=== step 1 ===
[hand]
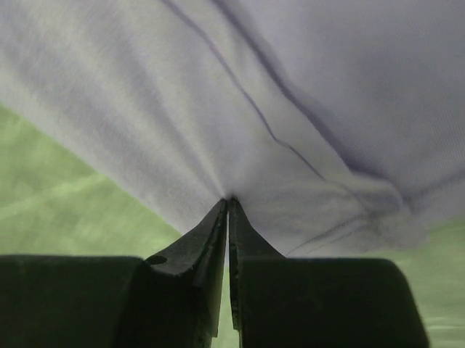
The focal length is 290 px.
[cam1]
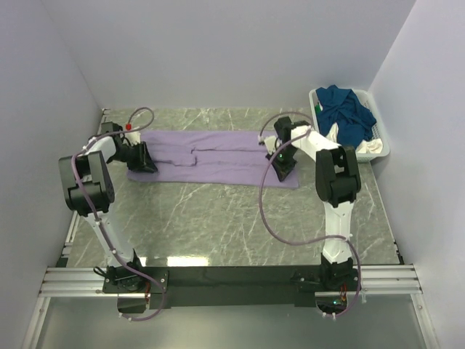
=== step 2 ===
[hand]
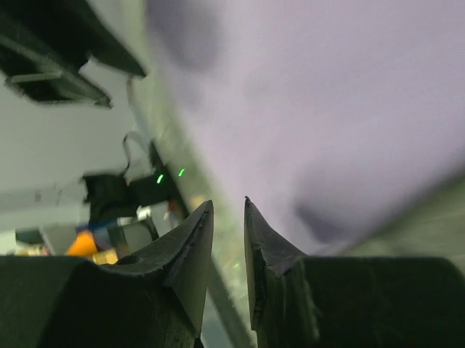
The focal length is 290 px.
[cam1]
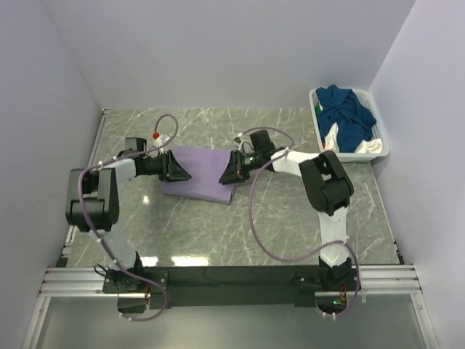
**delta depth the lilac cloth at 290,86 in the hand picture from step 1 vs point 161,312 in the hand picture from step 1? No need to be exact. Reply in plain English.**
By about 6 centimeters.

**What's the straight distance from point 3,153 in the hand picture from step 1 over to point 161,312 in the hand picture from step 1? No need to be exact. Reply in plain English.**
Roughly 16 centimeters in a straight line.

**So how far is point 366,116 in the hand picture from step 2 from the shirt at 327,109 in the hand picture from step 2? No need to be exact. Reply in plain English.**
Looks like 2 centimeters.

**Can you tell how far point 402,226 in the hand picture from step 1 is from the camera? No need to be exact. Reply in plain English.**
It's 13 centimeters away.

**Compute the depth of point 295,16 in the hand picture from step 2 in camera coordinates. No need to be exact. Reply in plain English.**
Depth: 14 centimeters.

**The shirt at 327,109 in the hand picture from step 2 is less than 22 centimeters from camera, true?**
yep

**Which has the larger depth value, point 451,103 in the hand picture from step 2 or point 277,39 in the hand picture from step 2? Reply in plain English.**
It's point 277,39 in the hand picture from step 2.

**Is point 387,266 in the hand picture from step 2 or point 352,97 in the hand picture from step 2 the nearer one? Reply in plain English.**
The nearer one is point 387,266 in the hand picture from step 2.

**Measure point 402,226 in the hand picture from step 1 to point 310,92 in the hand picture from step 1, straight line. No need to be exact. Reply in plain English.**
Roughly 8 centimeters in a straight line.

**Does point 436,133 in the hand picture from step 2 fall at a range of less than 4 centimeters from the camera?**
nope

